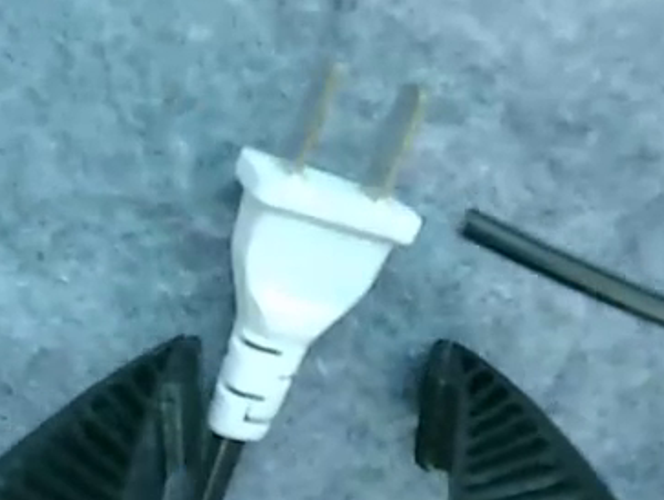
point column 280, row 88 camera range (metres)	0.131
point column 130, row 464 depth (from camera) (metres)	0.102
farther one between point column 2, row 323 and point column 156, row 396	point column 2, row 323
